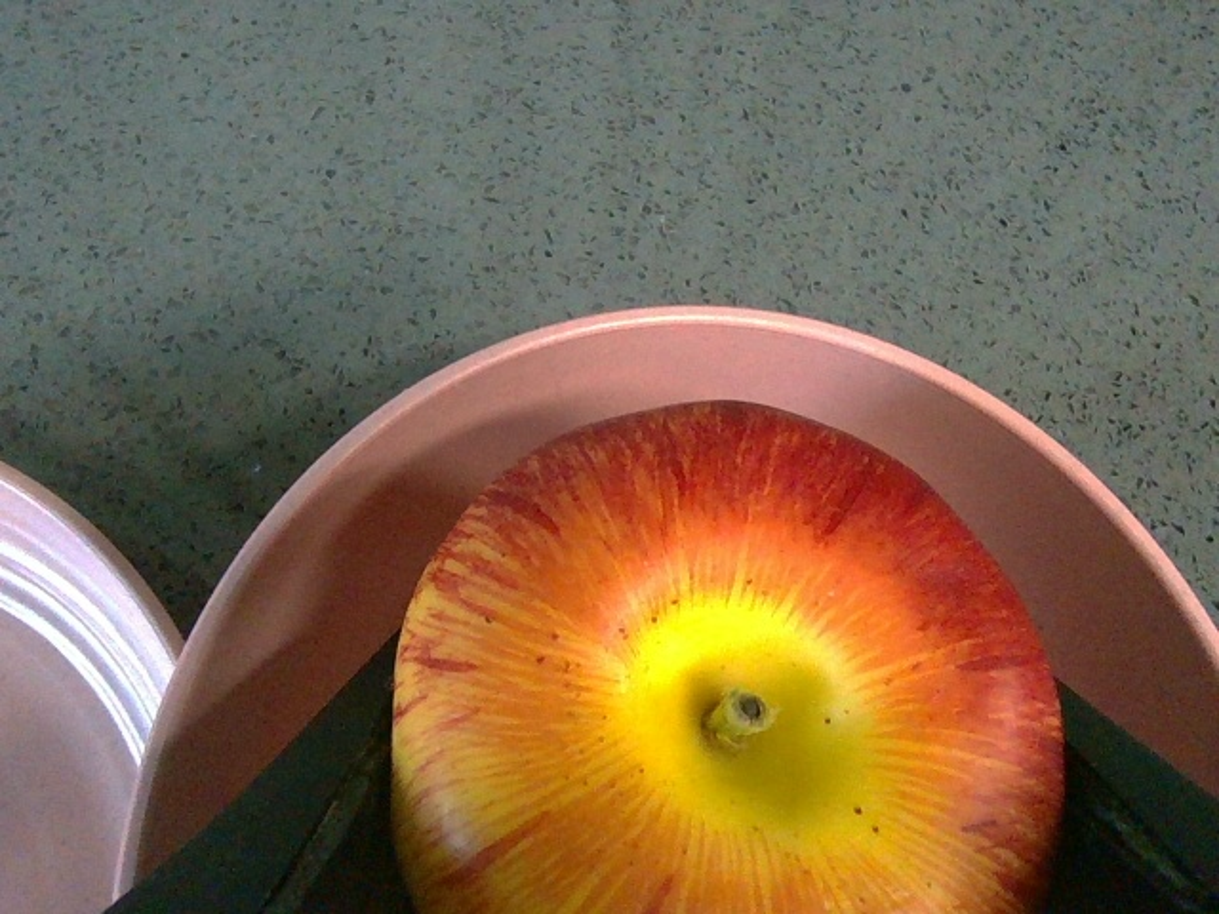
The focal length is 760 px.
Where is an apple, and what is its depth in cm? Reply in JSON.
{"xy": [717, 671], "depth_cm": 7.1}
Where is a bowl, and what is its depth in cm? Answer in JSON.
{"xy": [315, 591], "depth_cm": 10.4}
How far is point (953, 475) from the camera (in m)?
0.12
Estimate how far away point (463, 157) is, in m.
0.20
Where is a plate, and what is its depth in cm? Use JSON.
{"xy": [90, 646], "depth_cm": 12.7}
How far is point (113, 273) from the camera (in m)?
0.18
